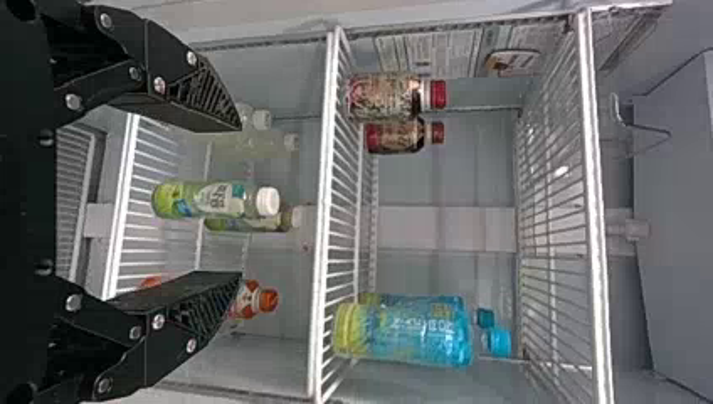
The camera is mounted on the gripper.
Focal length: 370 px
The camera's distance to the green bottle @ (200,199) comes out to 51.1 centimetres.
The camera's distance to pixel (365,350) comes out to 43.3 centimetres.
The depth at the orange bottle @ (249,300) is 60.0 centimetres.
